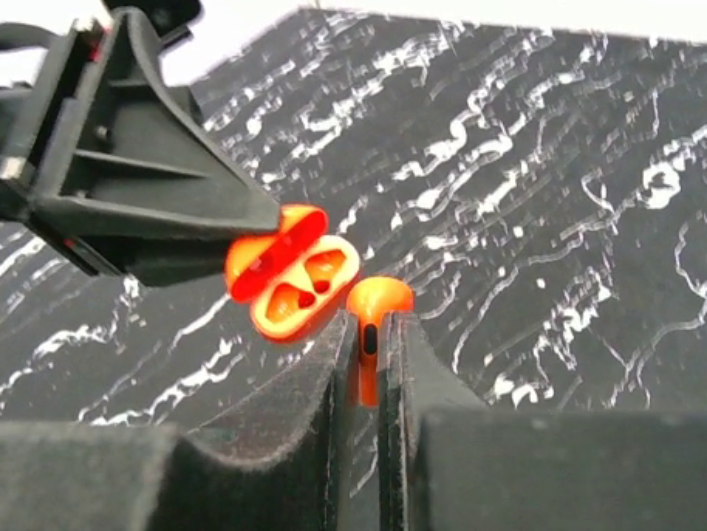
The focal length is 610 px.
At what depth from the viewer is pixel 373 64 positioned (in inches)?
24.93

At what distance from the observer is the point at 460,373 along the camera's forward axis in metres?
0.33

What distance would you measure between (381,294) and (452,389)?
0.184 ft

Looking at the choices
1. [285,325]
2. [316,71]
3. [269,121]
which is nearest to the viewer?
[285,325]

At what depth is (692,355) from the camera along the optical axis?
29.3 centimetres

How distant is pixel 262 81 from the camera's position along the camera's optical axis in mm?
689

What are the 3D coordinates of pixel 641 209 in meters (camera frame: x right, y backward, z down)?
(0.183, -0.372, -0.035)

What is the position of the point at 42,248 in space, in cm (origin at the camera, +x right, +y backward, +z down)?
(-28.3, -57.7, -1.6)

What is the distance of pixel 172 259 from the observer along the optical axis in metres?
0.26

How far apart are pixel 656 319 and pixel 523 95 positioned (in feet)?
0.85

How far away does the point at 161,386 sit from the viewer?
0.40 metres

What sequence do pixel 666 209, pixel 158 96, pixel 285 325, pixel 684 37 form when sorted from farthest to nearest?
pixel 684 37 > pixel 666 209 > pixel 158 96 > pixel 285 325

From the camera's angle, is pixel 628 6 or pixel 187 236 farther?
pixel 628 6

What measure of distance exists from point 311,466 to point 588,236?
0.34 m

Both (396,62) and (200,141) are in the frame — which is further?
(396,62)

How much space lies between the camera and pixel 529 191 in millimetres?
418

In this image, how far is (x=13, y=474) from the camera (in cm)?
3.4

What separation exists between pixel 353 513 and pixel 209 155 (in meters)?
0.18

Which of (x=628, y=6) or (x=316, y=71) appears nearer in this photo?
(x=628, y=6)

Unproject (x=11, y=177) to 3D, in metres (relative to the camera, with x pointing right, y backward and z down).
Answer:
(-0.118, -0.219, -0.031)

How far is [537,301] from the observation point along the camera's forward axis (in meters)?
0.35

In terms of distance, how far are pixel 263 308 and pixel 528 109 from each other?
34.3cm

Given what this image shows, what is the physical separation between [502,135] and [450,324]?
18.9 centimetres
